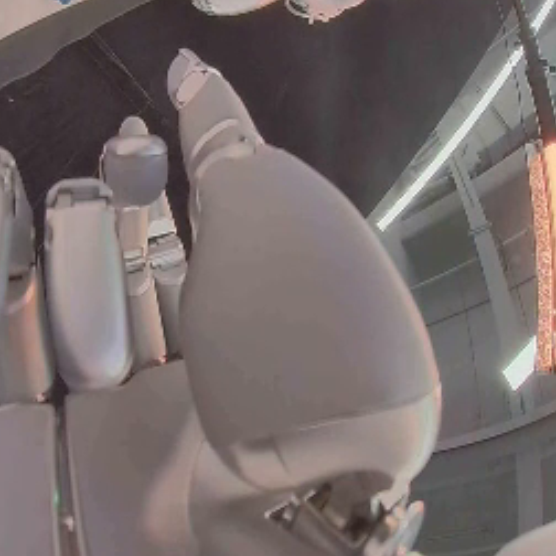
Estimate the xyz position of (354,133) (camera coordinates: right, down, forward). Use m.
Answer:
(0.308, -0.431, 1.088)

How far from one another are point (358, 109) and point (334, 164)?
0.208 metres

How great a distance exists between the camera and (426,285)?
285.9 centimetres

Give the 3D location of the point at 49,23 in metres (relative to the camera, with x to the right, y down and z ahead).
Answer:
(-0.243, -0.209, 0.201)

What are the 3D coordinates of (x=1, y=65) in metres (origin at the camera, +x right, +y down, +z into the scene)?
(-0.268, -0.152, 0.171)

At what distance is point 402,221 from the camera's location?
3.075 meters

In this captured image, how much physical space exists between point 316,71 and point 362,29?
202 millimetres

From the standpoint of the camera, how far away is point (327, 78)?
929 millimetres

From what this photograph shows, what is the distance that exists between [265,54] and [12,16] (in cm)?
83.0

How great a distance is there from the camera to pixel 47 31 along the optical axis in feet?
0.683

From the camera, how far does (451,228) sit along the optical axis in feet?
8.797

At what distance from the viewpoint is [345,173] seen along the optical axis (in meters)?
1.202

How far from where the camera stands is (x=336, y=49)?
2.856 ft

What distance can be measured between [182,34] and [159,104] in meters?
0.199

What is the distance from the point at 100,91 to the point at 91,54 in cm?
10.2

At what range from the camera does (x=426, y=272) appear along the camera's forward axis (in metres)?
2.845

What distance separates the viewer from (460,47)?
0.915 meters
